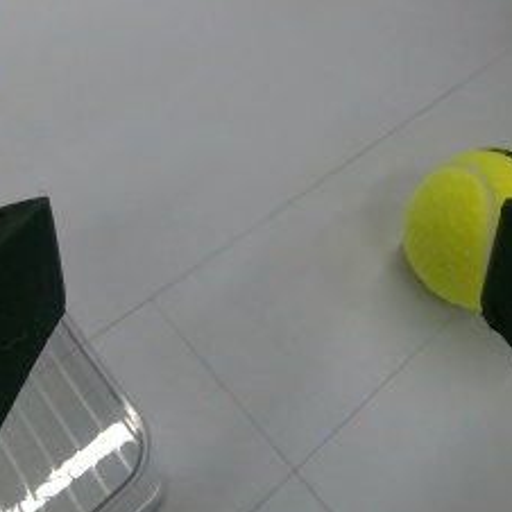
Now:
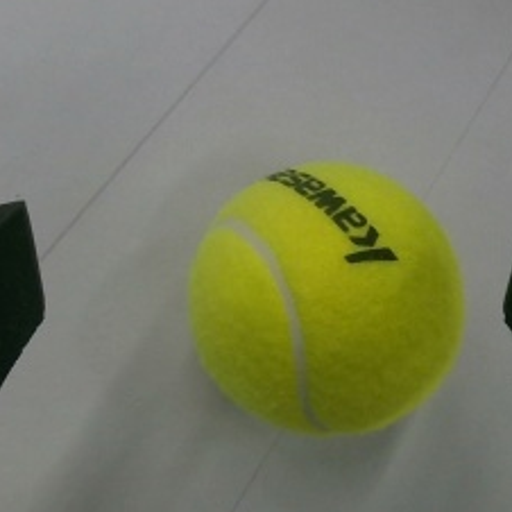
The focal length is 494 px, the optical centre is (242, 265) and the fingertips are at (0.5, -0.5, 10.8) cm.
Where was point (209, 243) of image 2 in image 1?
[435, 175]
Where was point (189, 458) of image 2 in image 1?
[377, 326]
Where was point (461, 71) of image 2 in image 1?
out of view
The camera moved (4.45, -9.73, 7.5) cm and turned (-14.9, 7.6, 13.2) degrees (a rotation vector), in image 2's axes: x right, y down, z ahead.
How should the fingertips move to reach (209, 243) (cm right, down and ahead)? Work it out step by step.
In image 1: (435, 175)
Lens distortion: small
With the camera's turn undone = (435, 175) rotated by (14.9, -7.6, -13.2) degrees = (336, 2)
Disparity in y = 2 - 243 = -241 px
Pixels from centre = 2 - 265 = -263 px
Depth = (focal length · move down - pixels from centre · move ahead) / disparity = (494 · (-9.73) - (-263) · 7.5) / (-241) = (-4806.62 - (-1972.5)) / (-241) = -2834.12 / (-241) = 11.8 cm
Right of the camera = (x - centre x) · depth / focal length = (209 - 242) · 11.8 / 494 = -0.8 cm
Down from the camera = (y - centre y) · depth / focal length = (243 - 265) · 11.8 / 494 = -0.5 cm
Offset = (right, down, depth) - fingertips = (-0.8, -0.5, 11.8) - (0.5, -0.5, 10.8) = (-1.3, 0.0, 1.0) cm
Would the fingertips close on that exact spot? maybe
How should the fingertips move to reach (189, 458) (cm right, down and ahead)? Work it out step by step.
In image 1: (377, 326)
Lens distortion: small
With the camera's turn undone = (377, 326) rotated by (14.9, -7.6, -13.2) degrees = (305, 173)
Disparity in y = 173 - 458 = -285 px
Pixels from centre = 173 - 265 = -92 px
Depth = (focal length · move down - pixels from centre · move ahead) / disparity = (494 · (-9.73) - (-92) · 7.5) / (-285) = (-4806.62 - (-690)) / (-285) = -4116.62 / (-285) = 14.4 cm
Right of the camera = (x - centre x) · depth / focal length = (189 - 242) · 14.4 / 494 = -1.5 cm
Down from the camera = (y - centre y) · depth / focal length = (458 - 265) · 14.4 / 494 = 5.6 cm
Offset = (right, down, depth) - fingertips = (-1.5, 5.6, 14.4) - (0.5, -0.5, 10.8) = (-2.0, 6.1, 3.6) cm
Would the fingertips close on that exact spot? no
